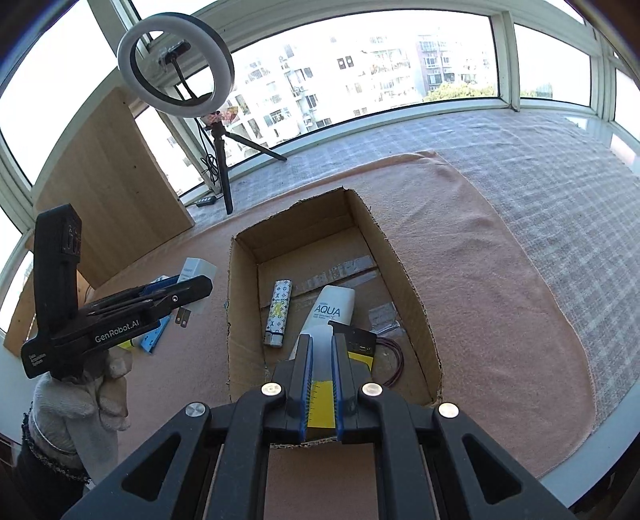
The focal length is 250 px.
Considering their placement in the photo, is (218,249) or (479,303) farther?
(218,249)

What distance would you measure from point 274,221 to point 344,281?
12.0 cm

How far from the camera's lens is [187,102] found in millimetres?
333

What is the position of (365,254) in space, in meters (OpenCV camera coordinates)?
(0.054, -0.029, 0.298)

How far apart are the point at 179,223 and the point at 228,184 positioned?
0.539ft

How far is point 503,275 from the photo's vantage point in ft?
0.740

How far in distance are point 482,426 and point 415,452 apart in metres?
0.182

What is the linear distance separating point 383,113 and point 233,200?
0.436 meters

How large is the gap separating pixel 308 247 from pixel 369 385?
0.891ft

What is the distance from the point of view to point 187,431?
0.179 ft

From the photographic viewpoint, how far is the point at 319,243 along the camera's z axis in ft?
1.106

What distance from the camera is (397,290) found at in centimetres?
22.8

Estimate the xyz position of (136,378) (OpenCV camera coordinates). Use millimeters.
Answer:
(-323, 175, 317)

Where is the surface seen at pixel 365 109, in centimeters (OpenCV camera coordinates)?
(11.4, -43.1, 51.7)

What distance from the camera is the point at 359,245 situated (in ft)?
1.014

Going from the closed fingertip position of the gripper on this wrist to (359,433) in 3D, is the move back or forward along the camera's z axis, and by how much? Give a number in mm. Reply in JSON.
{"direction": "back", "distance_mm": 64}

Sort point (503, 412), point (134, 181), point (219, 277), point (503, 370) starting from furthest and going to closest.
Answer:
point (134, 181) → point (219, 277) → point (503, 370) → point (503, 412)

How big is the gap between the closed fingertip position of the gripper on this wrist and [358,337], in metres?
0.104

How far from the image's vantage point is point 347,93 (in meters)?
0.483

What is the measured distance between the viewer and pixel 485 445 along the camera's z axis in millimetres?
47

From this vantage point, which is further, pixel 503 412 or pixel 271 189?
pixel 271 189

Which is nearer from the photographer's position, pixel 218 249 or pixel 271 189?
pixel 218 249

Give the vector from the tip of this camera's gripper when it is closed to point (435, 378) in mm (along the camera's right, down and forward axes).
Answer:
(85, 40, 34)

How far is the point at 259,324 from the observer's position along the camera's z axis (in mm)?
289

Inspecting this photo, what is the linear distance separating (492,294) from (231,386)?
0.902ft

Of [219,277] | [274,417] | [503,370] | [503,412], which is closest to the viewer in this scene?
[274,417]

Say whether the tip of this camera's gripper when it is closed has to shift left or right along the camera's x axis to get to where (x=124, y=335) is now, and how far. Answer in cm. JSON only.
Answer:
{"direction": "left", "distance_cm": 12.3}
